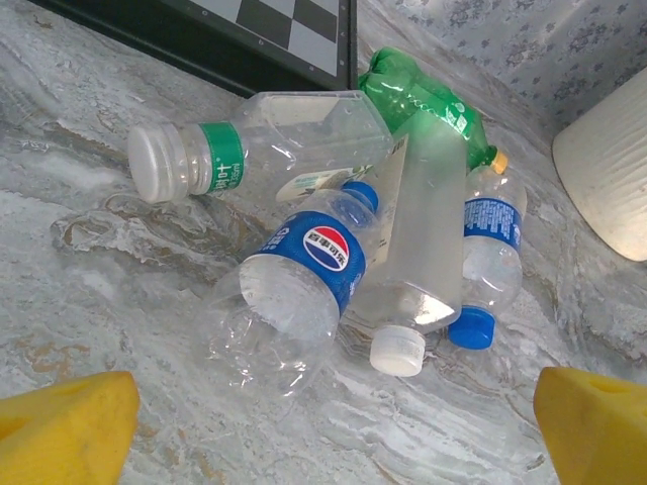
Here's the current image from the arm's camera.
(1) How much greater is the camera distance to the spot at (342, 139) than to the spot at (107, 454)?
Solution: 164 mm
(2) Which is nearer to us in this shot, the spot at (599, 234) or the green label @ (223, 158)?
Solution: the green label @ (223, 158)
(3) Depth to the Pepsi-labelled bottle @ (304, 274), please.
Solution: 184 mm
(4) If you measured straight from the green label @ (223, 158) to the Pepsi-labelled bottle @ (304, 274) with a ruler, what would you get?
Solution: 77 mm
